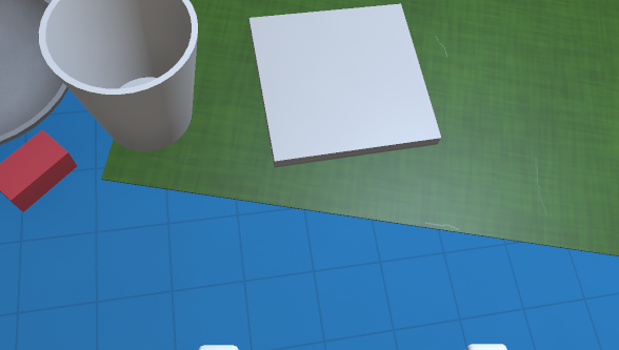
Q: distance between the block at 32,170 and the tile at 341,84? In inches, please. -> 7.1 inches.
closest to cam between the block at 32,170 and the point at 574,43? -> The block at 32,170.
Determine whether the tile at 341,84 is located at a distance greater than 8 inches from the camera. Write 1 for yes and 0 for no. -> 1
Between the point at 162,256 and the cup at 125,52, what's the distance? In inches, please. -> 4.6 inches.
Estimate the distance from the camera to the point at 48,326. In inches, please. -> 12.9 inches.
